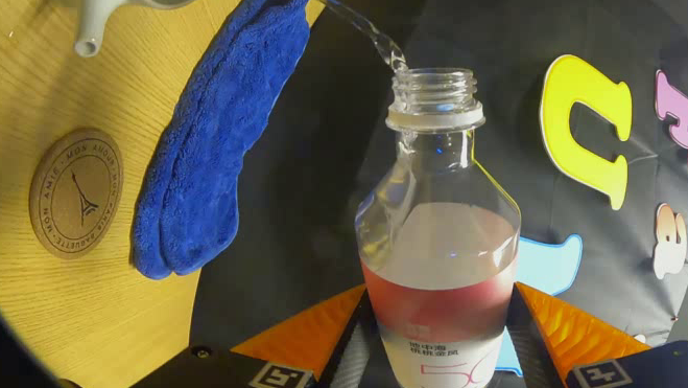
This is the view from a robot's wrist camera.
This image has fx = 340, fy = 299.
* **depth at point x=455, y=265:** 9.7 centimeters.
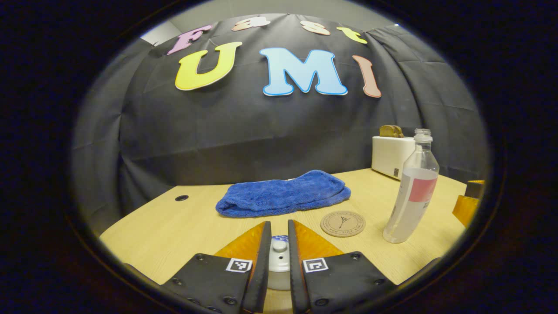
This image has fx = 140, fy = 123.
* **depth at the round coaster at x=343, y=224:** 23.2 centimeters.
